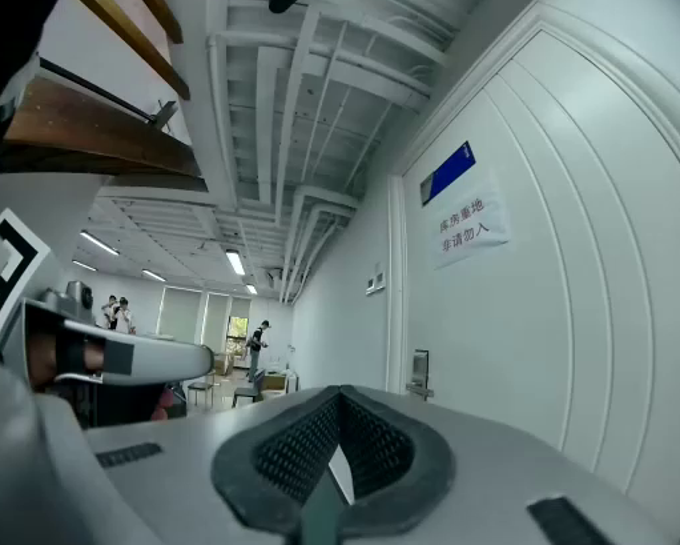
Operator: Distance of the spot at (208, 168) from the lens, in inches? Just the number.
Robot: 53.4
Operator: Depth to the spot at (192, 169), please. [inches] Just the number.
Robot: 51.0
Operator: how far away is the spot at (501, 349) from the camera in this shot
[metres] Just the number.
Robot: 0.374
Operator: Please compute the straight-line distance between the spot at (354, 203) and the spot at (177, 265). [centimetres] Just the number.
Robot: 405.8
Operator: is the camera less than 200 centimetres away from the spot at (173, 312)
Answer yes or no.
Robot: no
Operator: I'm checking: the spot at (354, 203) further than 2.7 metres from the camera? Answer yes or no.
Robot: no
